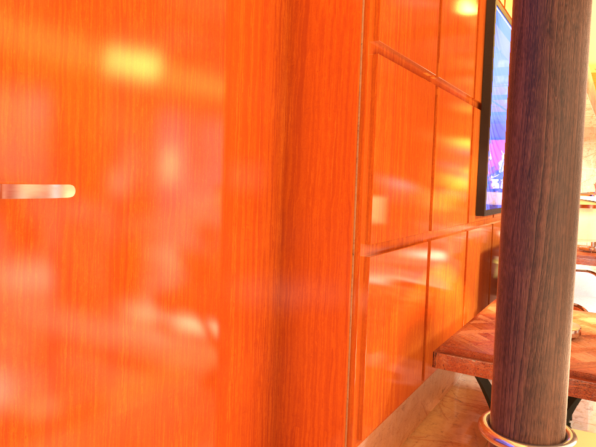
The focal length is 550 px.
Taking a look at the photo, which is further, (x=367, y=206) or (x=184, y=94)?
(x=367, y=206)

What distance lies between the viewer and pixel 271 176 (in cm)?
219

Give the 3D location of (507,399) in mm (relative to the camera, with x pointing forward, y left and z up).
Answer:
(226, -86, -72)

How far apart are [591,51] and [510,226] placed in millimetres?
12975

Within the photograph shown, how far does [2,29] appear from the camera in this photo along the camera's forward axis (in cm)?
122

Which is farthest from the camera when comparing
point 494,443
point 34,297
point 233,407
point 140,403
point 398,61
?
point 398,61

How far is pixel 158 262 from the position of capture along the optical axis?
169 cm

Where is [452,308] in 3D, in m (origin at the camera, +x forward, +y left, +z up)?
(3.32, -0.94, -0.52)

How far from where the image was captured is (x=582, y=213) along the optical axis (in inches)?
97.5

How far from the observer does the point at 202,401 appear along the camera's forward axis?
6.33 feet

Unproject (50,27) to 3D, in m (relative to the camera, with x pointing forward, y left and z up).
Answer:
(1.32, 0.60, 0.48)

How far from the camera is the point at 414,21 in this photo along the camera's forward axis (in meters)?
2.42

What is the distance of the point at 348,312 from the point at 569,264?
77.2 inches

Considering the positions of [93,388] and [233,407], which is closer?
[93,388]

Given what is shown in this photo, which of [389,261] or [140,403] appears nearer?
[140,403]

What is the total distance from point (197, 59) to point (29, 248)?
81cm

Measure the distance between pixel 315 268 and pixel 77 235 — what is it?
1.02 metres

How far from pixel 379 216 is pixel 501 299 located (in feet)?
6.59

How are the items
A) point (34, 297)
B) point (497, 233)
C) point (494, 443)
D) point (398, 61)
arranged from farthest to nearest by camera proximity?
point (497, 233) > point (398, 61) > point (34, 297) > point (494, 443)

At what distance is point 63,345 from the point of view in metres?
1.43

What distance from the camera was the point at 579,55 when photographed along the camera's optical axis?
0.21 meters

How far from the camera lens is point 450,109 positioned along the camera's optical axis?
300 centimetres

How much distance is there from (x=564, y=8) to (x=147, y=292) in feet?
5.21
